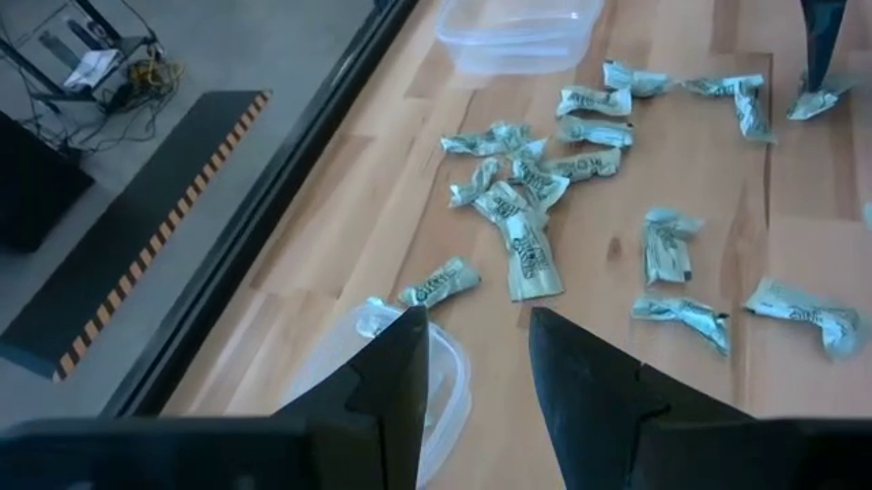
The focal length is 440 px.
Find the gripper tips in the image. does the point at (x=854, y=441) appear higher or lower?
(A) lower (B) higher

A

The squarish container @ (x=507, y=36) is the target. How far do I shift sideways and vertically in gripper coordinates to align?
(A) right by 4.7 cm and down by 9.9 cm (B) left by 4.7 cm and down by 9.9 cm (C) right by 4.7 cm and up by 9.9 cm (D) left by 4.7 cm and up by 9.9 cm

C

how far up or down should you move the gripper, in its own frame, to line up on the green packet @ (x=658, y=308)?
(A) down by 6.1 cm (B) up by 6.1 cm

A

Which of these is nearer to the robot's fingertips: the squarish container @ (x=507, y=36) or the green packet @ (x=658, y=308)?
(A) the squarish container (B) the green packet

B

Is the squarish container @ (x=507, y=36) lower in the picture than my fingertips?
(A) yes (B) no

B

